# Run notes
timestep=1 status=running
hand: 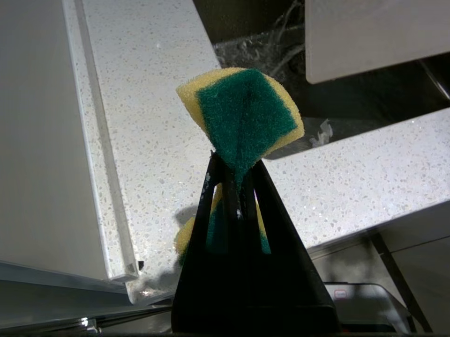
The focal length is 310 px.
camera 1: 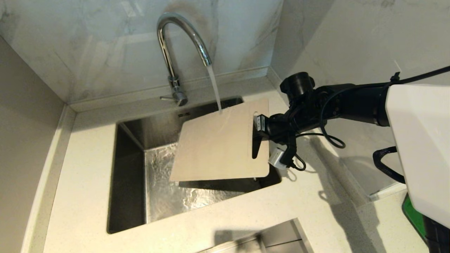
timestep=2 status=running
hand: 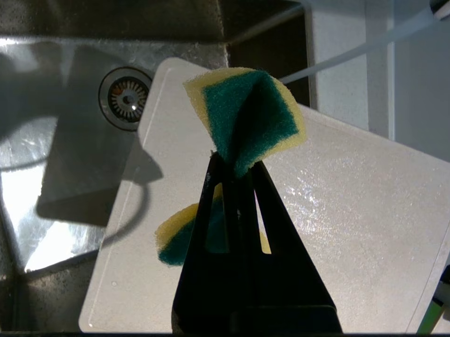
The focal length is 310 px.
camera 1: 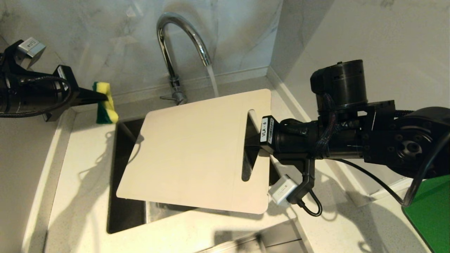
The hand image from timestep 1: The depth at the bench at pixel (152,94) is 0.334 m.
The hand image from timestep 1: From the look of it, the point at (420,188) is 0.295 m from the camera.
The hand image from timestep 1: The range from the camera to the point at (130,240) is 0.261 m.
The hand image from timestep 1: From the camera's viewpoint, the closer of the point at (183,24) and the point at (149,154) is the point at (149,154).
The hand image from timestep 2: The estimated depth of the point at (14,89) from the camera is 0.462 m.
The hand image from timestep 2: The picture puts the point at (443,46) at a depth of 0.529 m.
